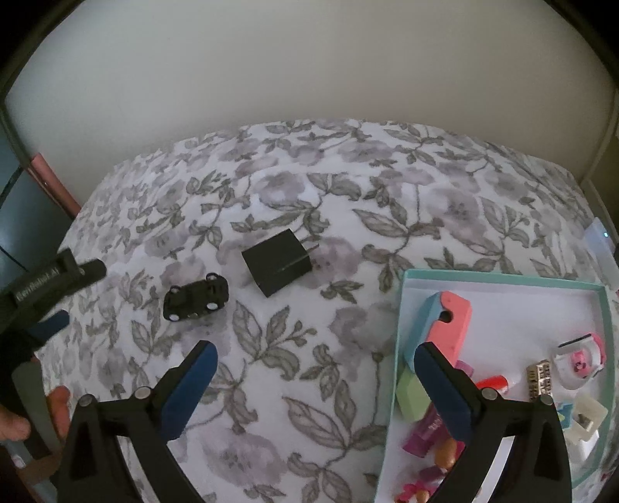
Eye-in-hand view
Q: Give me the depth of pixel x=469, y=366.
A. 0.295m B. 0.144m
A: B
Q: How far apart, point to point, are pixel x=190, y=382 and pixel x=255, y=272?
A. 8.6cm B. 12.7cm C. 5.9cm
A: B
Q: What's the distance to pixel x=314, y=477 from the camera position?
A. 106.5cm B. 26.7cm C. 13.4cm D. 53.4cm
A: C
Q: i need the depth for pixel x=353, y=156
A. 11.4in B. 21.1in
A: A
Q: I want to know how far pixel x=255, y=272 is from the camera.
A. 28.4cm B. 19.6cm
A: B
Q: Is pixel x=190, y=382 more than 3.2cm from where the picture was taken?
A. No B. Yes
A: B
